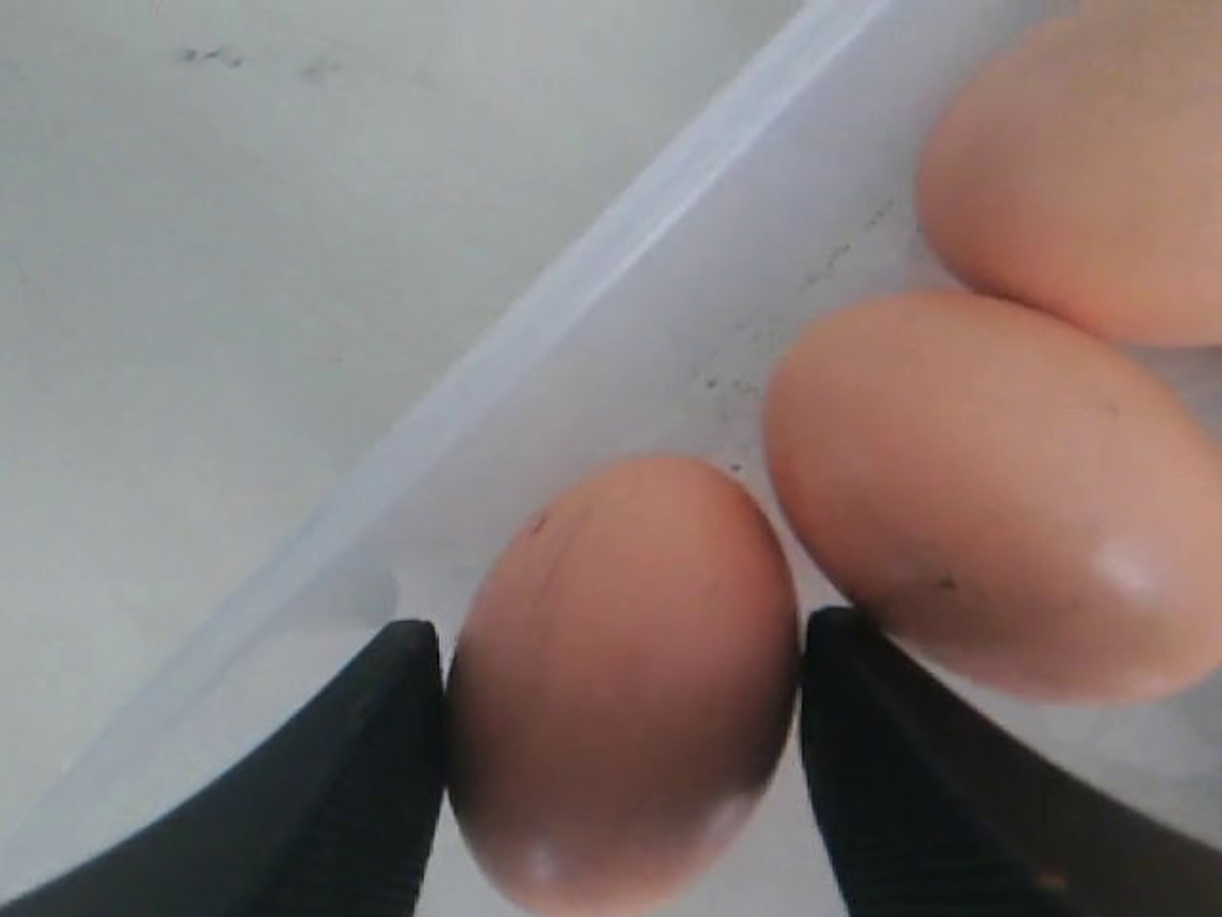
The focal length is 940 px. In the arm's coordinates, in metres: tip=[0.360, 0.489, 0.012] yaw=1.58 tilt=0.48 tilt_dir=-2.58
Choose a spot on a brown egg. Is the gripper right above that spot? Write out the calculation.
Brown egg: at (625, 669)
Spot straight below the gripper: (619, 684)
Gap right in the picture ~ 0.005 m
Gap up in the picture ~ 0.006 m
Picture right, in the arm's axes = (cos(yaw), sin(yaw)) = (cos(1.58), sin(1.58)) = (-0.009, 1.000)
Picture up, in the arm's axes = (-sin(yaw), cos(yaw)) = (-1.000, -0.009)
Move = gap right * picture right + gap up * picture up = 0.005 * (-0.009, 1.000) + 0.006 * (-1.000, -0.009) = (-0.006, 0.005) m
Goal = tip + move = (0.360, 0.489) + (-0.006, 0.005) = (0.354, 0.494) m
Distance to move = sqrt((-0.006)**2 + 0.005**2) = 0.008 m
Lined up (within 0.02 m)? 0.008 < 0.02, so yes
